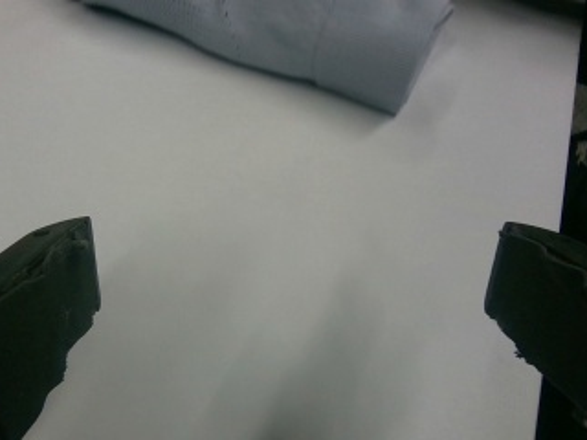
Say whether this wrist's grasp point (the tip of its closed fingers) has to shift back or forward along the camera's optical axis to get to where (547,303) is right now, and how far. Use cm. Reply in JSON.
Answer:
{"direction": "back", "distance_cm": 3.5}

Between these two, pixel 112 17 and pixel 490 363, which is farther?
pixel 112 17

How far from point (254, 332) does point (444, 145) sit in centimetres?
15.8

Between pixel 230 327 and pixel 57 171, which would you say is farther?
pixel 57 171

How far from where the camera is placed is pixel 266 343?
157 millimetres

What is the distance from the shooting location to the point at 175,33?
268 mm

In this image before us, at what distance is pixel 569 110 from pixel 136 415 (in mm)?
308

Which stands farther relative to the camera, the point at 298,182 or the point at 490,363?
the point at 298,182

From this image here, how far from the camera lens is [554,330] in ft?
0.255

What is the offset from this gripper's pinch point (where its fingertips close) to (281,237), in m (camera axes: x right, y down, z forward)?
(-0.004, 0.001, 0.073)

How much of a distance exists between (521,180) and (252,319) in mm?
170

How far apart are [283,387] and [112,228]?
102 millimetres

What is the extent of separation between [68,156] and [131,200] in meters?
0.046

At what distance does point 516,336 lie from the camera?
8.7 cm

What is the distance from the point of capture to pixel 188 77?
245 millimetres

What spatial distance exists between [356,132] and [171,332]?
152 mm

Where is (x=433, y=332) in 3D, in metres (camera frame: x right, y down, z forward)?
(0.058, 0.047, 0.171)

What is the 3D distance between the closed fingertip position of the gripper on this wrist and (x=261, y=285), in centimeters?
6.2

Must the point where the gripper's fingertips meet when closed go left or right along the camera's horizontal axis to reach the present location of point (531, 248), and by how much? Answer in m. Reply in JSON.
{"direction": "right", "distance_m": 0.048}

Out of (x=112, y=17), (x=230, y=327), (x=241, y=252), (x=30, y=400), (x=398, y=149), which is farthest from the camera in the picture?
(x=112, y=17)

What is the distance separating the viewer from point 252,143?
21.9 centimetres

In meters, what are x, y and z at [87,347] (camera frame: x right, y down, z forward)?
(-0.079, 0.049, 0.145)

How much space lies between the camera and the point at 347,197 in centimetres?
20.7

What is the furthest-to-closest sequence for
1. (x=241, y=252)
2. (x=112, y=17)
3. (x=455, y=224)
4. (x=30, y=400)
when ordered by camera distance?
(x=112, y=17) → (x=455, y=224) → (x=241, y=252) → (x=30, y=400)

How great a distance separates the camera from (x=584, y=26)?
1.168 ft

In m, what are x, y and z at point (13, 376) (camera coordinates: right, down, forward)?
(-0.045, 0.025, 0.059)

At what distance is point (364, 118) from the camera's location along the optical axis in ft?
0.802
